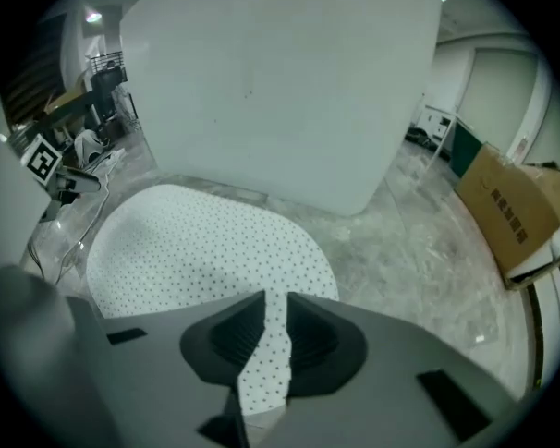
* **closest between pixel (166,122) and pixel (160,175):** Pixel (166,122).
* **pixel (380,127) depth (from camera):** 16.3 cm.
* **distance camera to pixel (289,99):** 17.6 cm.
